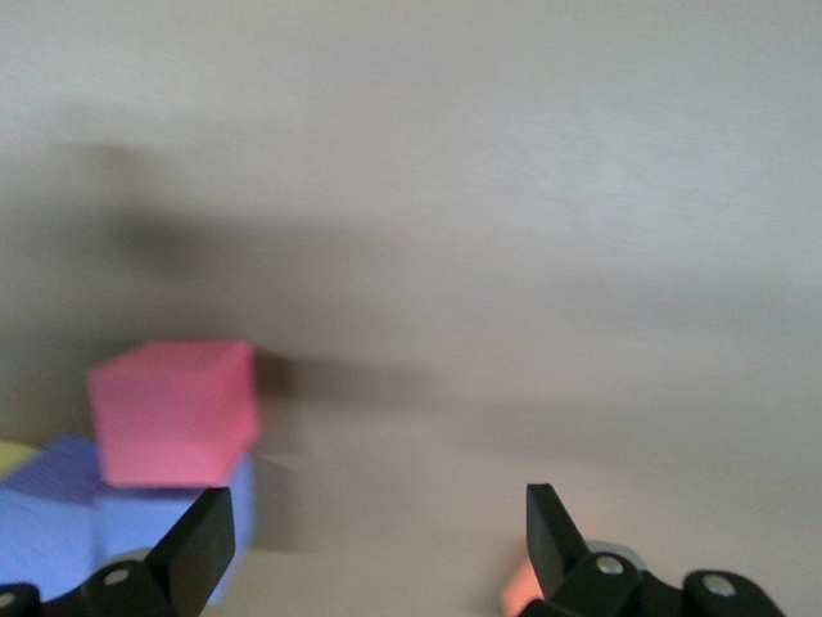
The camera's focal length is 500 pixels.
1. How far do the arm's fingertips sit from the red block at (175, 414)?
The Euclidean distance from the gripper fingertips to the red block at (175, 414) is 13.5 cm.
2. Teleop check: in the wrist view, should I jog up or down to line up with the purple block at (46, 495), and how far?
In the eye-in-hand camera, the up/down gap between the gripper's aim and the purple block at (46, 495) is 4.5 cm down.
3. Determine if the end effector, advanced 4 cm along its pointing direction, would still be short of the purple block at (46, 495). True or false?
True.
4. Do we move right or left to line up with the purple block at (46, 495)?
In this image, the purple block at (46, 495) sits on the gripper's left.
